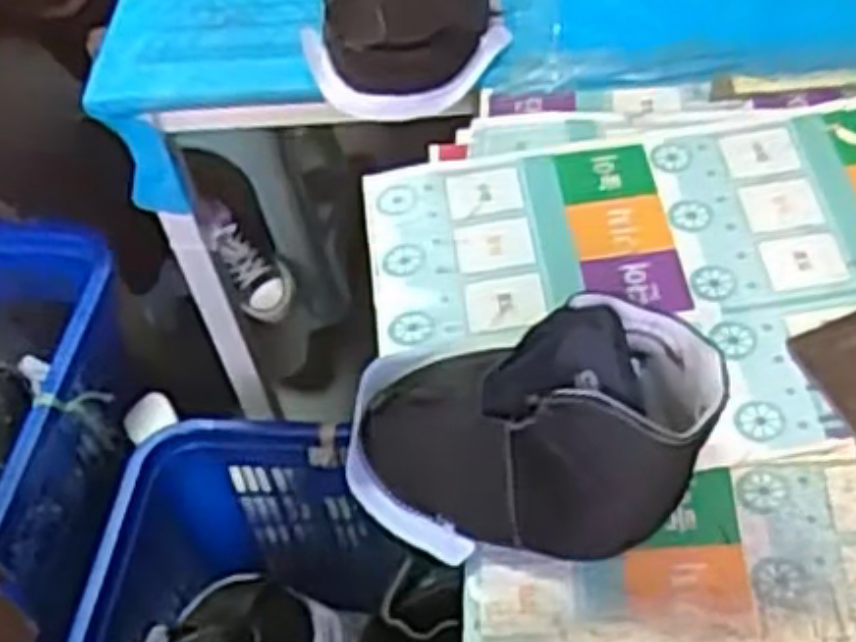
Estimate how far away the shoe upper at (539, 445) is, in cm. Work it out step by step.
Edges: (350, 491), (727, 368)
Real size: about 28.5 cm
Apparent size = sqrt((727 - 350)^2 + (491 - 368)^2) = 397 px
Focal length: about 1180 px
Depth = focal length * real size / apparent size = 1180 * 28.5 / 397 = 84.7 cm
